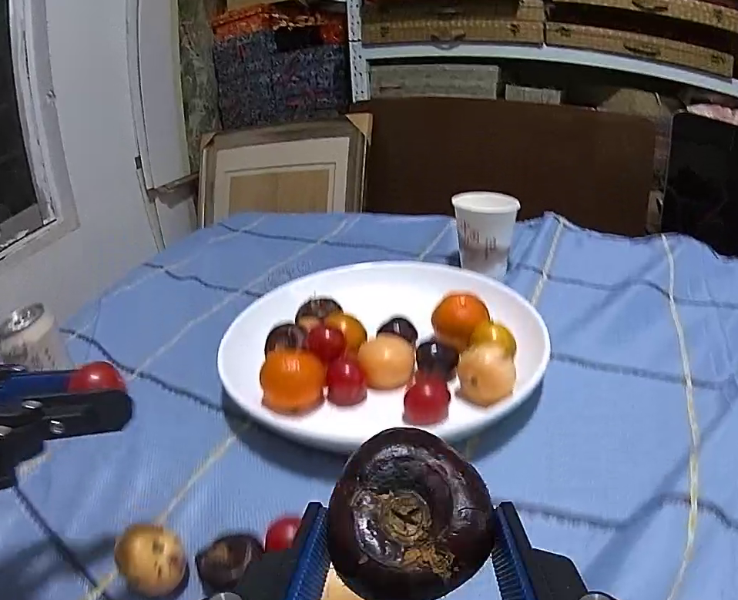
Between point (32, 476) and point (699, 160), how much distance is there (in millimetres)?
1387

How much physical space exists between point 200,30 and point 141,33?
26.6 cm

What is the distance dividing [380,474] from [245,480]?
20.7cm

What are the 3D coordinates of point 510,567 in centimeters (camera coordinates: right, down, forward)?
(2.9, 5.4, 8.2)

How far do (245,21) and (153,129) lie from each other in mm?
514

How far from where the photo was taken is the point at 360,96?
1.43 metres

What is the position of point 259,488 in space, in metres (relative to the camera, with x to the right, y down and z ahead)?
(-0.071, 0.115, 0.276)

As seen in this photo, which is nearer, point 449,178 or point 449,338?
point 449,338

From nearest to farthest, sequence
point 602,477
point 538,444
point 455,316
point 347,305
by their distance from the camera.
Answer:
point 602,477, point 538,444, point 455,316, point 347,305

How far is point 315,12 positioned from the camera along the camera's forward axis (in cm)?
174.6

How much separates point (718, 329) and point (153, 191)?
1.66m

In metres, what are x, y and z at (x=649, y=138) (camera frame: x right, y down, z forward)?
(0.732, -0.479, 1.077)

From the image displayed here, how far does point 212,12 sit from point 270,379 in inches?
70.01

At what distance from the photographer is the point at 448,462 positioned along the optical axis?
4.31 inches

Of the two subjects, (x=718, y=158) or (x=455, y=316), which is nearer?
(x=455, y=316)

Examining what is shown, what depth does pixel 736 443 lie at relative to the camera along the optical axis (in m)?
0.24

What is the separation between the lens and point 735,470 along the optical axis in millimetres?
222

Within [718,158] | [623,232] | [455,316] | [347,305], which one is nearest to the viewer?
[455,316]

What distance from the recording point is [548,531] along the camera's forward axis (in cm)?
22.6

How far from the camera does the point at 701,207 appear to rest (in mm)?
1007

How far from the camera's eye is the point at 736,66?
2.975 feet

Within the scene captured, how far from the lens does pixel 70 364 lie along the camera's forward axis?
396mm

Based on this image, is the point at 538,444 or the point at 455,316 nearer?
the point at 538,444
